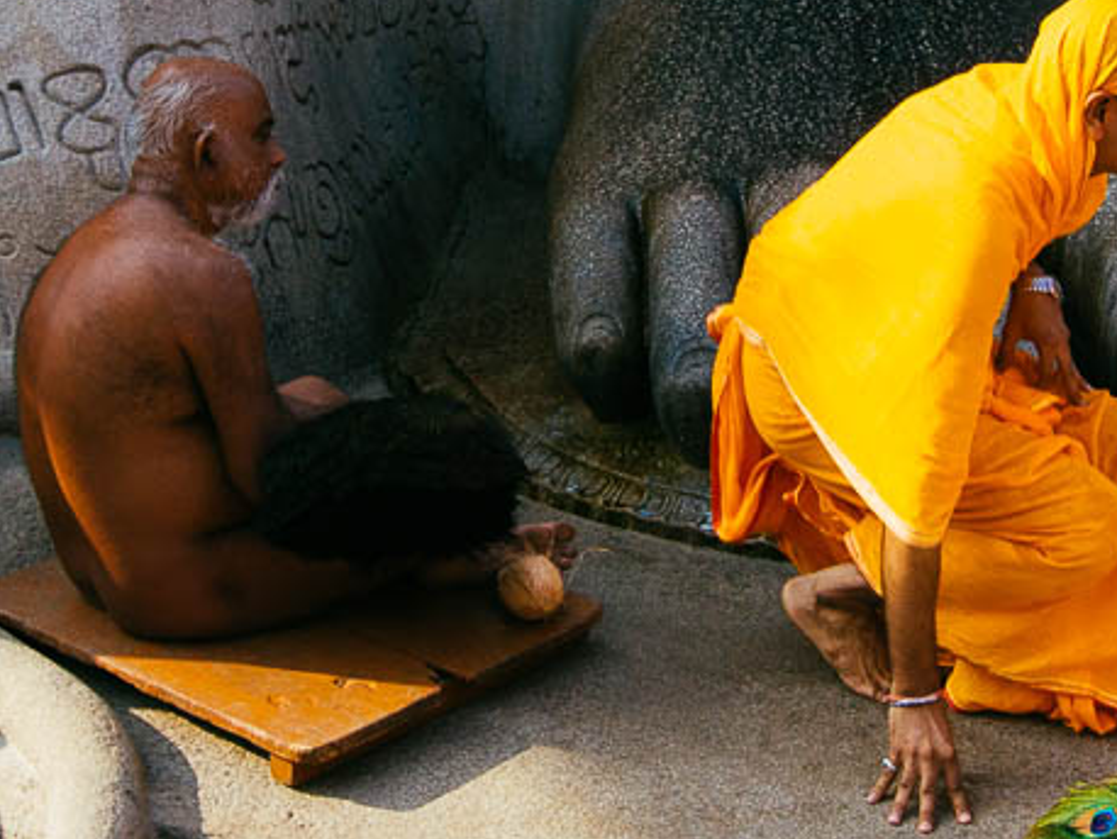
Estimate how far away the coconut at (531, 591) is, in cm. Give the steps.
Edges: (496, 588), (566, 588)
Real size ~ 10.7 cm
Apparent size = 566 - 496 = 70 px
Focal length ~ 2040 px
Depth = focal length * real size / apparent size = 2040 * 10.7 / 70 = 311.8 cm
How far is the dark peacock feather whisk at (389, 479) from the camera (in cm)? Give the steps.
Edges: (258, 481), (525, 479)
Real size ~ 38.1 cm
Apparent size = sqrt((525 - 258)**2 + (481 - 479)**2) = 267 px
Depth = focal length * real size / apparent size = 2040 * 38.1 / 267 = 291.1 cm
